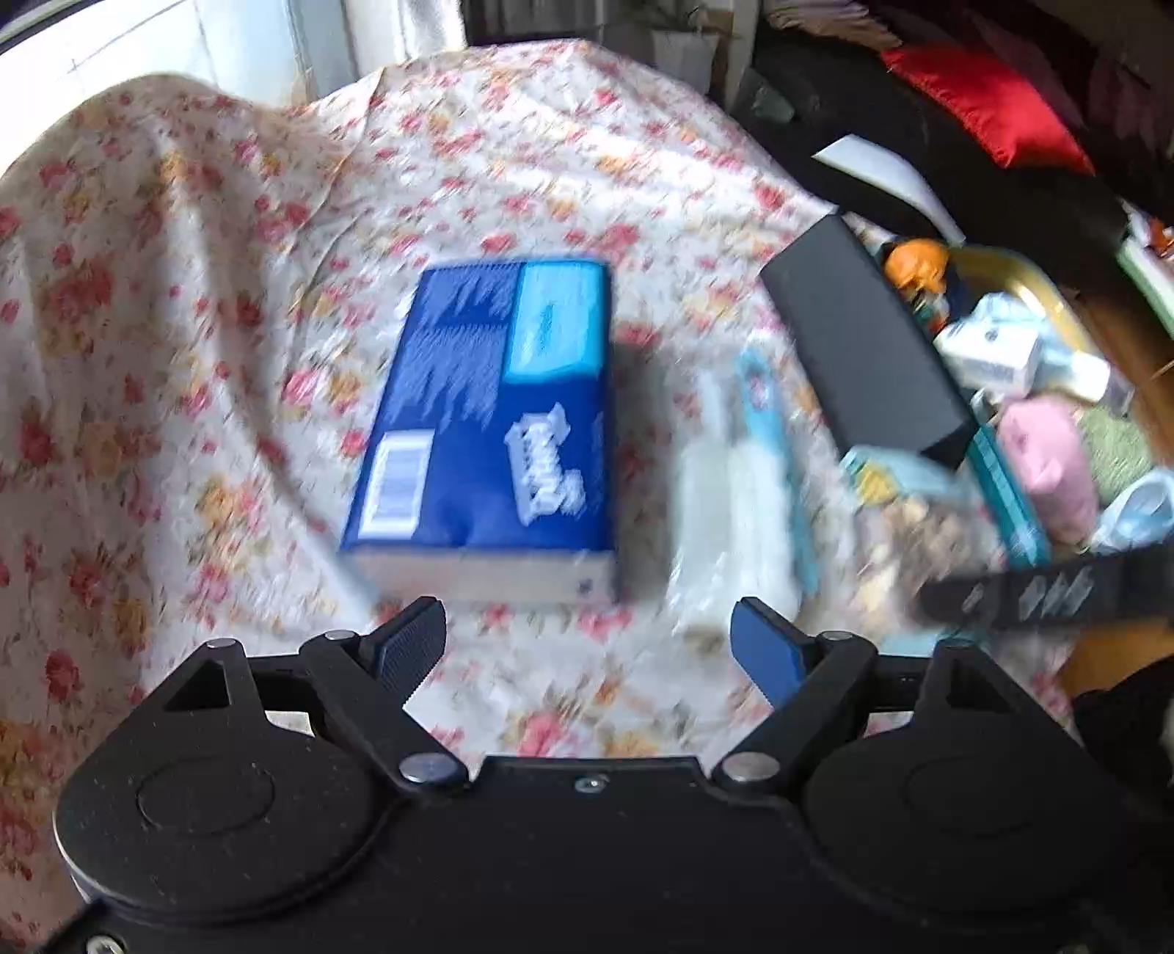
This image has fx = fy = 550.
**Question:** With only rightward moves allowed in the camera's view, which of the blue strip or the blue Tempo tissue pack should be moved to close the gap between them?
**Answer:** The blue Tempo tissue pack

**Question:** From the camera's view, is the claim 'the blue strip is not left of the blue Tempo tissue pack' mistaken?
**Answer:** No

